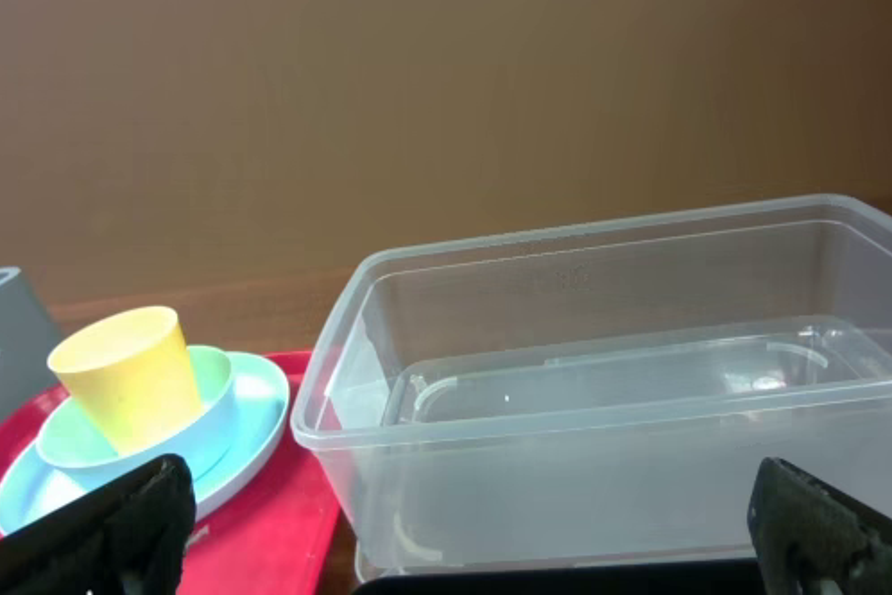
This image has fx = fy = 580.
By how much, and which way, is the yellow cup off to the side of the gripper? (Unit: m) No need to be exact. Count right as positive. -0.20
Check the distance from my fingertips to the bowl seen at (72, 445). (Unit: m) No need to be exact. 0.36
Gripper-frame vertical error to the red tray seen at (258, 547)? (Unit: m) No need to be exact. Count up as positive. -0.19
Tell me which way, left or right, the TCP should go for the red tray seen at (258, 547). left
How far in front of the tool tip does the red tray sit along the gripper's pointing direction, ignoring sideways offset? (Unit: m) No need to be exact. 0.15
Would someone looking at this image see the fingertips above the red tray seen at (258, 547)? yes
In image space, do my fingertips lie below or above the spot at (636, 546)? above
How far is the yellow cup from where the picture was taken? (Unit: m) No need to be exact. 0.33
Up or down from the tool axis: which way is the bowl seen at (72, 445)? down
